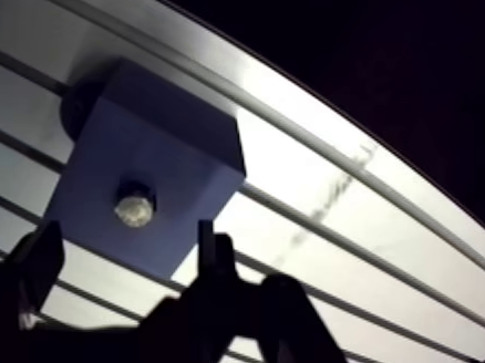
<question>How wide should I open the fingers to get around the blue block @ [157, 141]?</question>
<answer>approx. 2.8 inches</answer>
